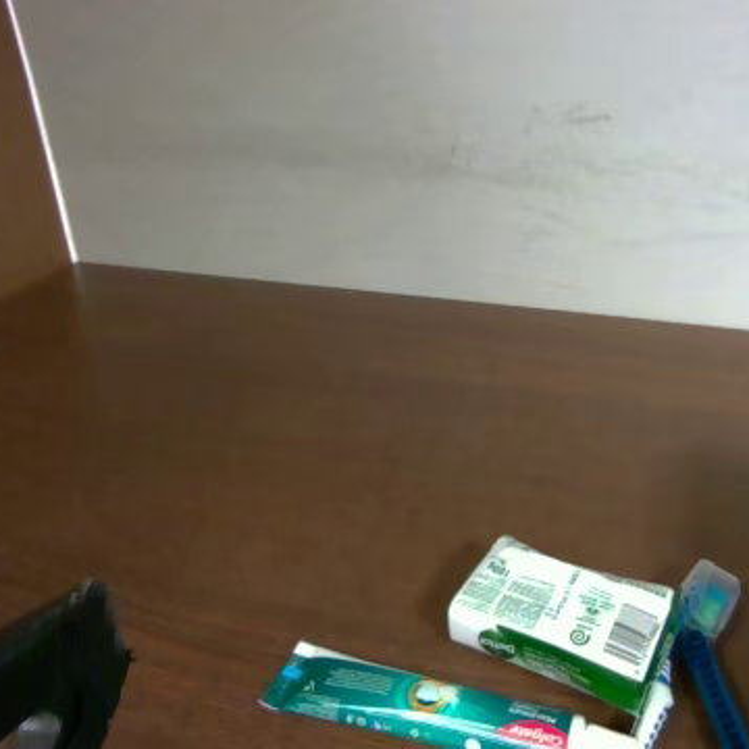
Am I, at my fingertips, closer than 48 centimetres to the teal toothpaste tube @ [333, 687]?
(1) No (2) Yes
(2)

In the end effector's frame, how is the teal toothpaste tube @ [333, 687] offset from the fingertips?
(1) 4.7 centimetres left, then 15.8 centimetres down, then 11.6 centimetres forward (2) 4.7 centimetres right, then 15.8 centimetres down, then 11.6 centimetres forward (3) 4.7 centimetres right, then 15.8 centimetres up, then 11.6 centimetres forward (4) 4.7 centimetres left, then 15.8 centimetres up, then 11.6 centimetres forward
(1)

